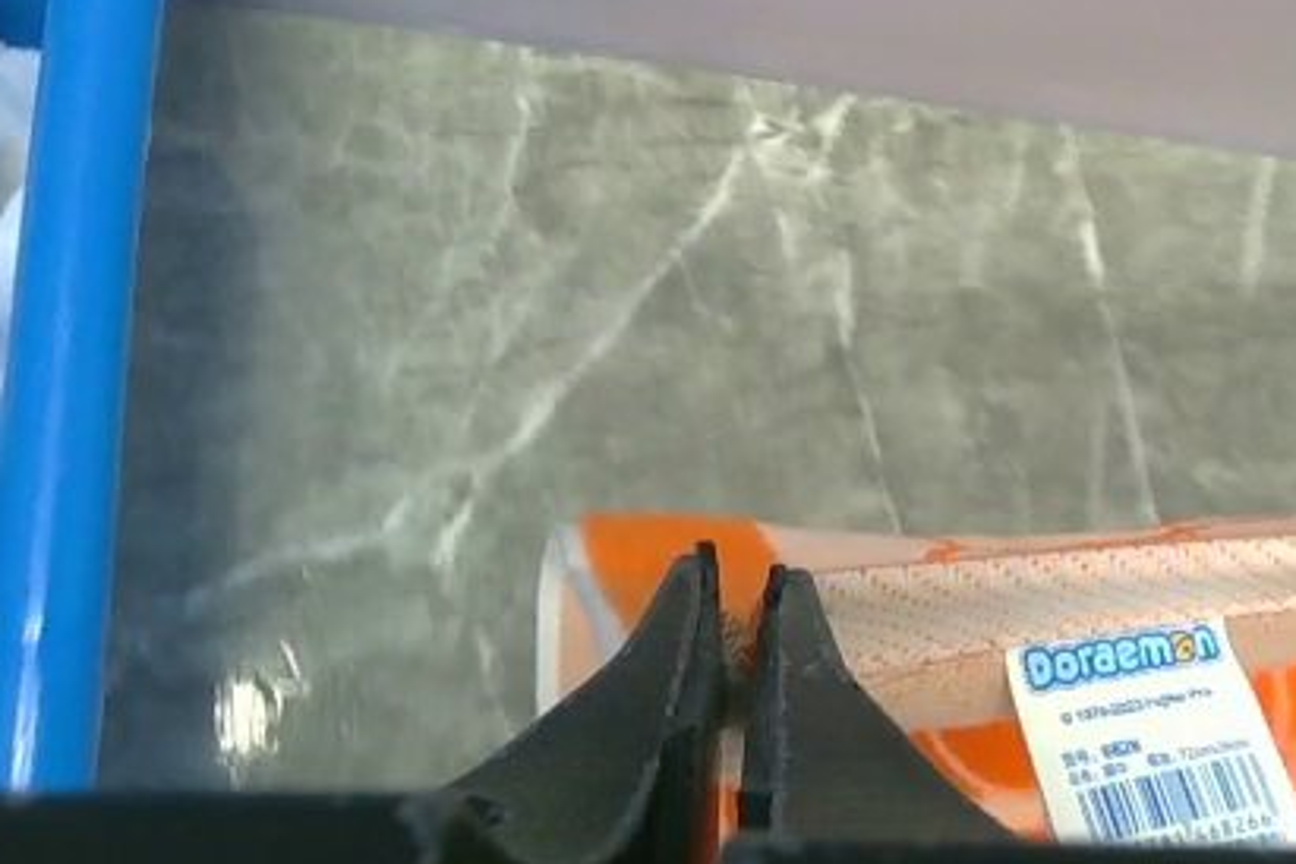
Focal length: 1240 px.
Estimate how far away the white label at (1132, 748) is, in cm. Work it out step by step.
Actual span: about 3.2 cm
Edge pixels: (1034, 763), (1265, 729)
Span in the image = sqrt((1265 - 1034)^2 + (763 - 729)^2) = 233 px
Distance from the camera = focal length * actual span / span in the image = 1240 * 3.2 / 233 = 17.0 cm
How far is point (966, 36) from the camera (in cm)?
39.2
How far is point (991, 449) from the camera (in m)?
0.408
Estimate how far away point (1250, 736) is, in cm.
16.4
